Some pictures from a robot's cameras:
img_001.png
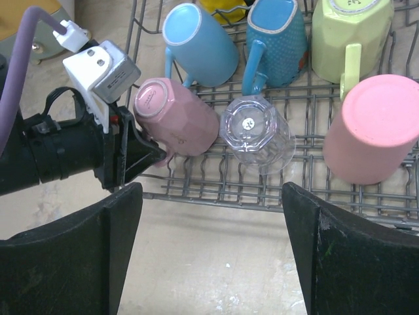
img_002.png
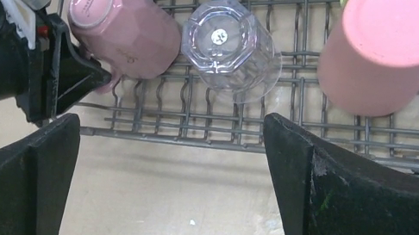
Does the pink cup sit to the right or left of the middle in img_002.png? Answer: Right.
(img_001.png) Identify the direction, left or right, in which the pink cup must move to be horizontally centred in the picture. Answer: Left.
